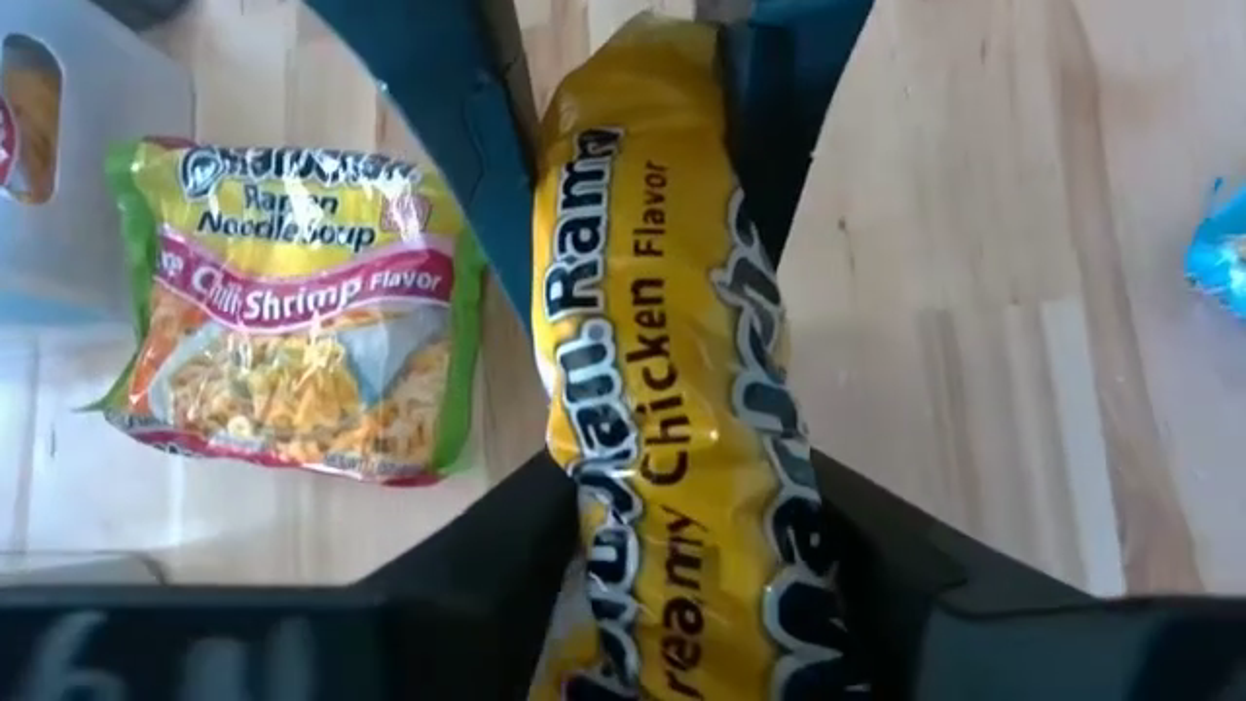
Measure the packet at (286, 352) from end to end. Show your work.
Actual span ≈ 10.3 cm
Opposite edges: (279, 466), (299, 149)
Span in the image = √((299 - 279)² + (466 - 149)²) = 318 px
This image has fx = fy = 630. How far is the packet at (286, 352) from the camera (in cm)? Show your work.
Depth = focal length × actual span / span in the image = 630 × 10.3 / 318 = 20.4 cm
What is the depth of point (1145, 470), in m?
0.155
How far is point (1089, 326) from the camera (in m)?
0.162
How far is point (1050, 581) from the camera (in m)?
0.062
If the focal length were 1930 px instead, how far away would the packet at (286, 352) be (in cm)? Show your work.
Depth = focal length × actual span / span in the image = 1930 × 10.3 / 318 = 62.5 cm
